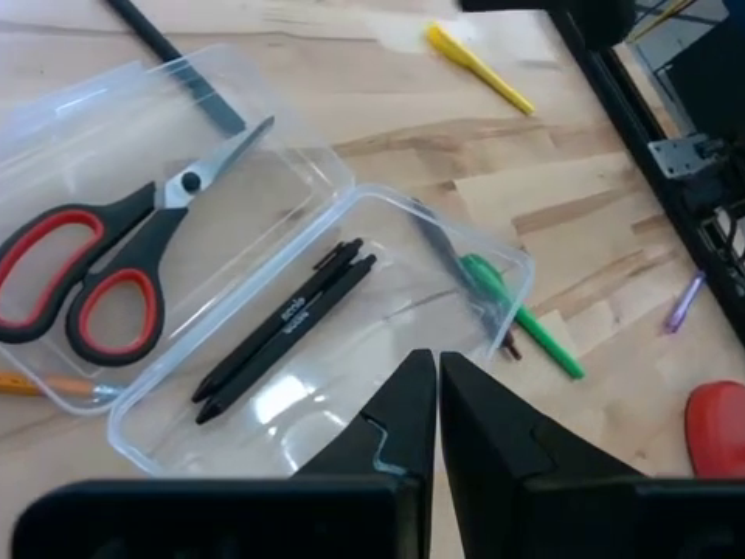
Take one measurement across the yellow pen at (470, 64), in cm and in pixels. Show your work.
Actual size ≈ 13.7 cm
Endpoints: (428, 30), (530, 113)
Apparent size = √((530 − 428)² + (113 − 30)²) = 132 px
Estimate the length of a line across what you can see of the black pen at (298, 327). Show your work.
Actual size ≈ 14.7 cm
Endpoints: (199, 423), (373, 256)
Apparent size = √((373 − 199)² + (423 − 256)²) = 241 px
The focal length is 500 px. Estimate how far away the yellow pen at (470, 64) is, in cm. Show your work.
Depth = focal length × actual size ÷ apparent size = 500 × 13.7 ÷ 132 = 51.9 cm
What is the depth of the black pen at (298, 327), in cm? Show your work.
Depth = focal length × actual size ÷ apparent size = 500 × 14.7 ÷ 241 = 30.5 cm
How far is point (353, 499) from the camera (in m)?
0.035
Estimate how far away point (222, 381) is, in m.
0.259
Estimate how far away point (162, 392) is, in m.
0.246
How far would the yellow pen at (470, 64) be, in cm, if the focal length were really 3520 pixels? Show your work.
Depth = focal length × actual size ÷ apparent size = 3520 × 13.7 ÷ 132 = 365.3 cm
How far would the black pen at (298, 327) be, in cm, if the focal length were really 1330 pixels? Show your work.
Depth = focal length × actual size ÷ apparent size = 1330 × 14.7 ÷ 241 = 81.1 cm
